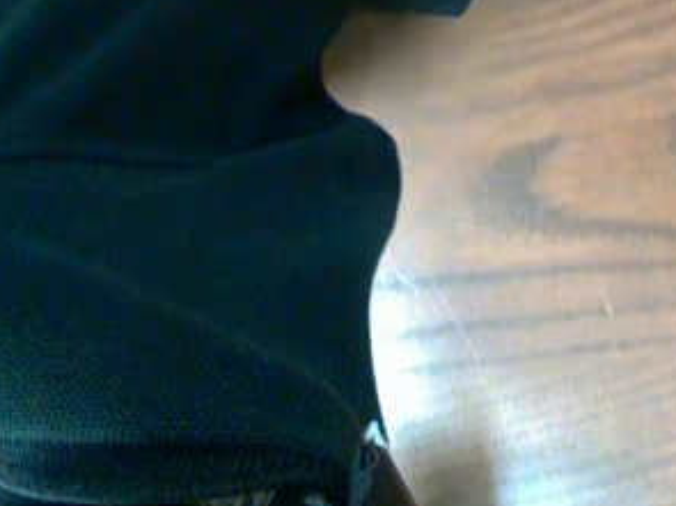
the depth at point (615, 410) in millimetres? 324
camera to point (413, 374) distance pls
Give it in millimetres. 326
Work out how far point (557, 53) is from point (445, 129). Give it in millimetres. 53
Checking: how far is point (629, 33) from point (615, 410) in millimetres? 159
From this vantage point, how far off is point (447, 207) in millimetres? 310
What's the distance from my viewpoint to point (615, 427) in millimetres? 325
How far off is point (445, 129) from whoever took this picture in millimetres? 304
